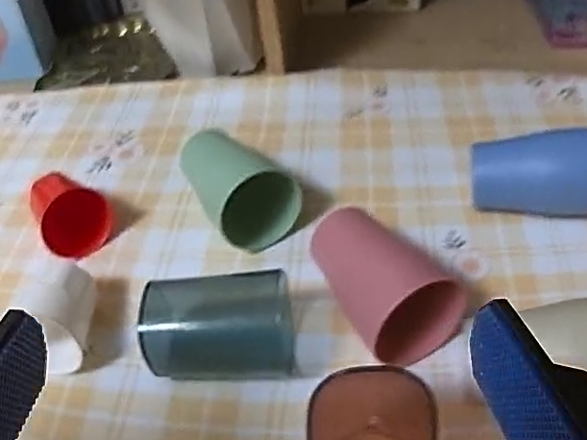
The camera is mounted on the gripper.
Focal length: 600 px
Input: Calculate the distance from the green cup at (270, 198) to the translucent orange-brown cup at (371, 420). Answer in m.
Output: 0.215 m
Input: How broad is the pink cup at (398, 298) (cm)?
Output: 6.2 cm
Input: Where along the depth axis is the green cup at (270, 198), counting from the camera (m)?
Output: 0.483 m
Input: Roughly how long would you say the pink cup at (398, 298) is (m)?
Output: 0.118 m
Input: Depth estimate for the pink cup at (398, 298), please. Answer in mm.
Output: 329 mm
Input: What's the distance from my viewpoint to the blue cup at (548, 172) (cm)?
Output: 41.2 cm
